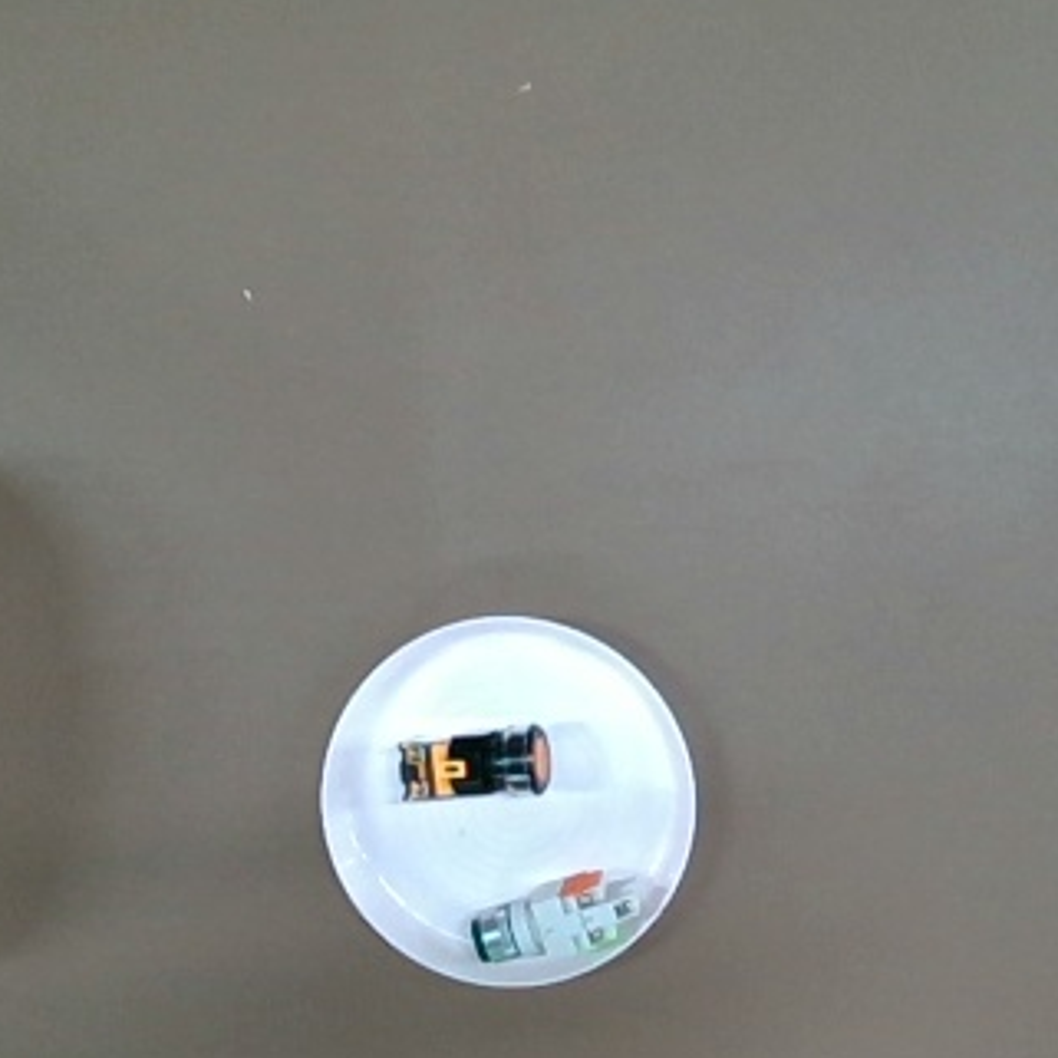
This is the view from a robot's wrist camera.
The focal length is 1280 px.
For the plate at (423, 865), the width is 184 millimetres.
